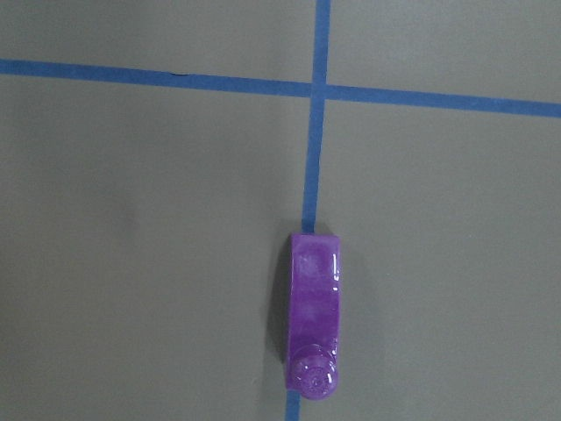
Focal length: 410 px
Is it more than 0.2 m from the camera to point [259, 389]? yes
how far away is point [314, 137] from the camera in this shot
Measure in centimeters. 28.4
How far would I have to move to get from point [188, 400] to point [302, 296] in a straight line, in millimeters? 118
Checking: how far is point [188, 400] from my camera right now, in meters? 0.287
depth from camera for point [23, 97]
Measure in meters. 0.277
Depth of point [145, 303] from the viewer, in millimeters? 284
